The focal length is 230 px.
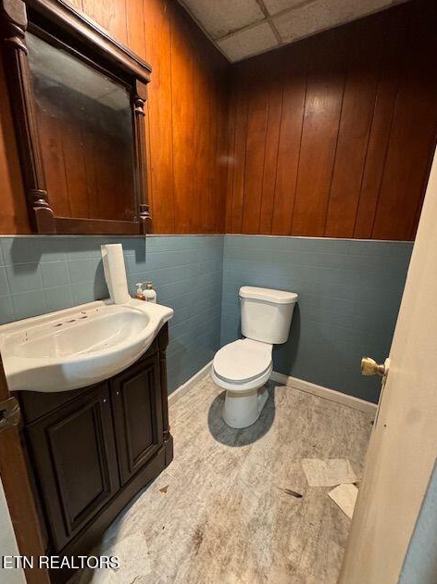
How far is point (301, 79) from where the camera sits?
1.55m

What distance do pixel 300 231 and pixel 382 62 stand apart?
1.01 meters

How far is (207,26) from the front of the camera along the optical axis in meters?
1.42

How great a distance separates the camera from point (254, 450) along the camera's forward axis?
139cm

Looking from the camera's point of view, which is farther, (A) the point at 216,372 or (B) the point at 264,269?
(B) the point at 264,269

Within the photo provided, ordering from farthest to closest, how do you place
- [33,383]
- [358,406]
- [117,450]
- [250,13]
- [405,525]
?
[358,406]
[250,13]
[117,450]
[33,383]
[405,525]

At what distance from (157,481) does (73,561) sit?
15.9 inches

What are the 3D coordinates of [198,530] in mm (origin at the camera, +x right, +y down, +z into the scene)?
(-85, 1025, 1008)

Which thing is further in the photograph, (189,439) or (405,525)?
(189,439)

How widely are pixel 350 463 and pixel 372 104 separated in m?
2.11

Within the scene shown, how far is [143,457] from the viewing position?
3.63 ft

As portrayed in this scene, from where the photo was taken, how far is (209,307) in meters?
2.00

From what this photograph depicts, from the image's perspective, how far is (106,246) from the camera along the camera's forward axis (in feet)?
3.54

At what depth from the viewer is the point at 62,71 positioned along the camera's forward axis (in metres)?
0.95

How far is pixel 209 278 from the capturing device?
6.34 feet

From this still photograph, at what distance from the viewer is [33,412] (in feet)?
2.22

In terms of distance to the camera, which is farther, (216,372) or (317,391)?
(317,391)

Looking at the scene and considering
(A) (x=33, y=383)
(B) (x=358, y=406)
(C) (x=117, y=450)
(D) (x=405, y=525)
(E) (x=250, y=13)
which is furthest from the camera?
(B) (x=358, y=406)

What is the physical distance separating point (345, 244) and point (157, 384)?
1.46m

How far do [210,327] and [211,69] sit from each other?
6.13 feet

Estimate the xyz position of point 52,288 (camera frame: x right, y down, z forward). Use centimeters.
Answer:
(-68, -1, 97)

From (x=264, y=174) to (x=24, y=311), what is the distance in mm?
1696

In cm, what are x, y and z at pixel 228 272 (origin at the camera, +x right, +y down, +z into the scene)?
(9, -17, 207)
